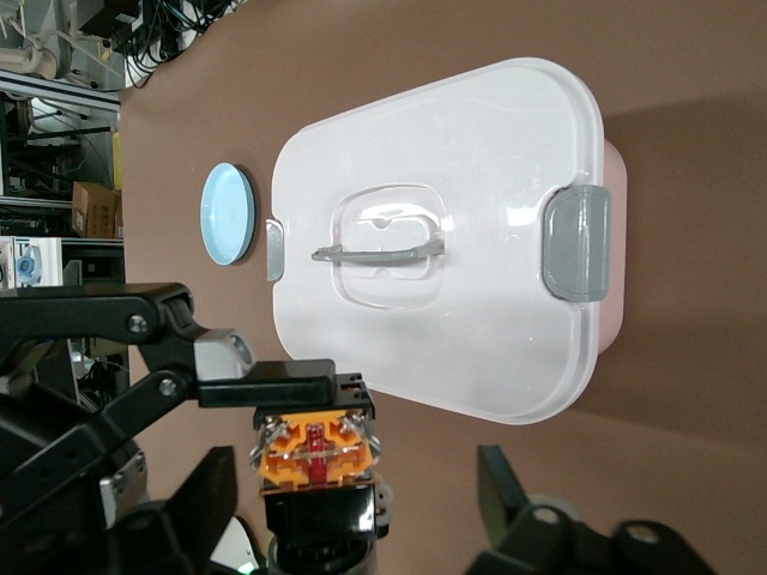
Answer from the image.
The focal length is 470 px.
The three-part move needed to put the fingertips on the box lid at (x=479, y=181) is 74 millimetres to the right, 114 millimetres up and 156 millimetres forward.
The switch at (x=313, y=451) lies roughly 15 millimetres from the fingertips.
